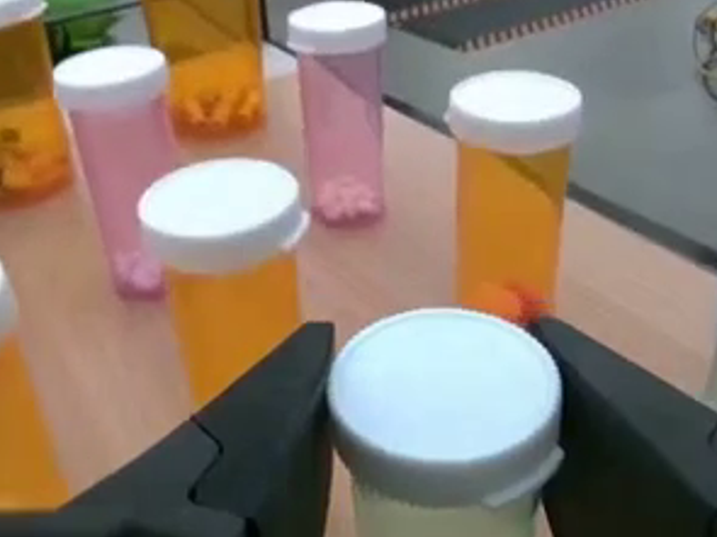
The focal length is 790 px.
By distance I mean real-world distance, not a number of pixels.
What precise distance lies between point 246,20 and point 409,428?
0.734 ft

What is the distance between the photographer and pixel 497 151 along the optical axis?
0.151 metres

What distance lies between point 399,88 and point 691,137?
97.7cm

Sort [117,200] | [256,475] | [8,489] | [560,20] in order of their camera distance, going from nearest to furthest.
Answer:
[256,475]
[8,489]
[117,200]
[560,20]

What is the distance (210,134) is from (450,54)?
281.5cm

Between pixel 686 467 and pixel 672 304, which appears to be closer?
pixel 686 467

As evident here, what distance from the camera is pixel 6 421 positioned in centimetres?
11.8

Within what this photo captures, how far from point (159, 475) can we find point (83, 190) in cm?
21.7

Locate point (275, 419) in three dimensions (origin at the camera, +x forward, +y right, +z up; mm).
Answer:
(76, -8, -14)

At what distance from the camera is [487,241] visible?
168mm

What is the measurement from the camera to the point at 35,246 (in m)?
0.236

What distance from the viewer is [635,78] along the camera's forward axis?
107.01 inches

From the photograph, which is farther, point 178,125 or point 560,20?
point 560,20

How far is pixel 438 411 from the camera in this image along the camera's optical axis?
0.084 metres

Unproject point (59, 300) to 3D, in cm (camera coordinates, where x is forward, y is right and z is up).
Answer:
(21.3, -8.1, -0.8)

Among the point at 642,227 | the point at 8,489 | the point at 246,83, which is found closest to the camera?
the point at 8,489

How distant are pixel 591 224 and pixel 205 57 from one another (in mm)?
145

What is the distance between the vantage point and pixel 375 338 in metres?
0.096

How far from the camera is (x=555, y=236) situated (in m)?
0.172

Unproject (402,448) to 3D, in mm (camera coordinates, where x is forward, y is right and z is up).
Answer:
(80, 4, -18)

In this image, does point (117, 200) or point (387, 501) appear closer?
point (387, 501)

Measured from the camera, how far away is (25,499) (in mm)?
128

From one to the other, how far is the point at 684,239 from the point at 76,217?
1.880 meters
